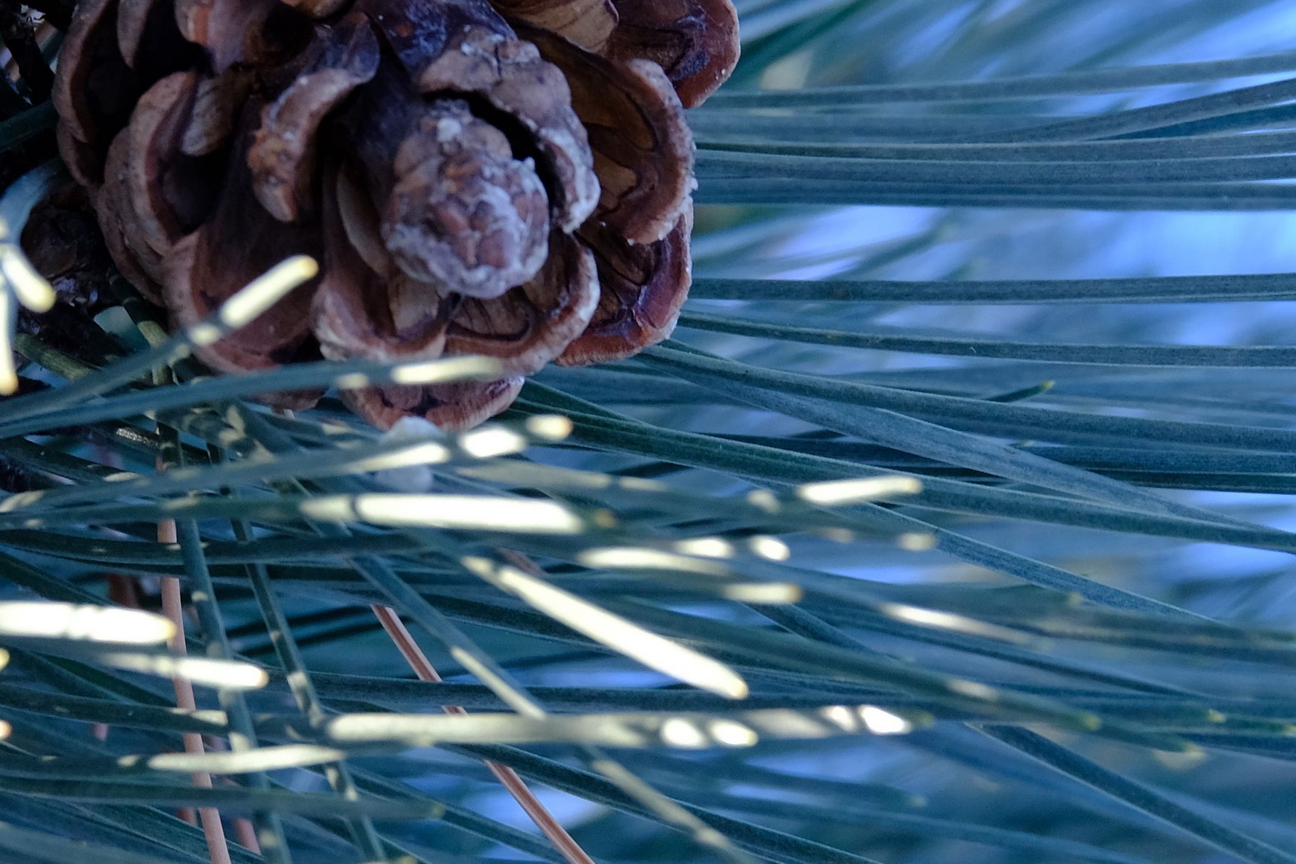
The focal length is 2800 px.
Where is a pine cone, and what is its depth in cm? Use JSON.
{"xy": [403, 84], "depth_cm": 20.0}
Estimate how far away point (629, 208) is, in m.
0.208
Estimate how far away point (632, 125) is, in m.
0.210
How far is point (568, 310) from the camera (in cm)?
20.1
